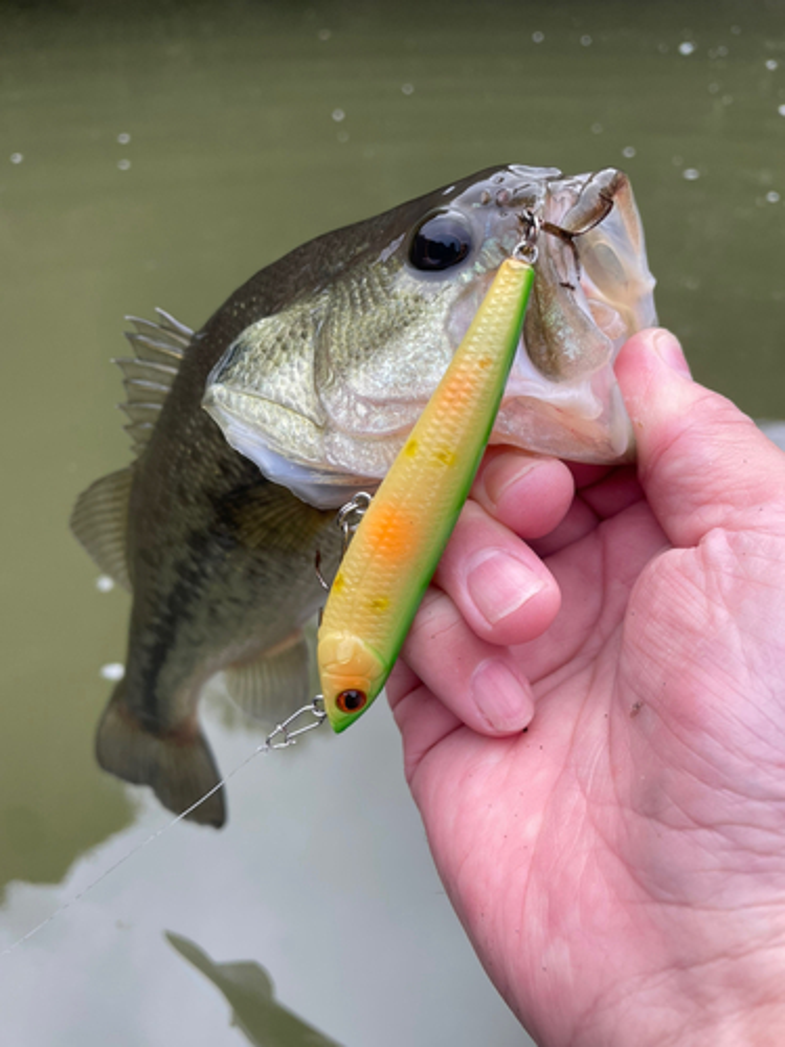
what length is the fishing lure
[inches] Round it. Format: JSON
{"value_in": 5}
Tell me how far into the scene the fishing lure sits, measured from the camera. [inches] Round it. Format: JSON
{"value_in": 9}
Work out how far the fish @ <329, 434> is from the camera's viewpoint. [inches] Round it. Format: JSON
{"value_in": 11}
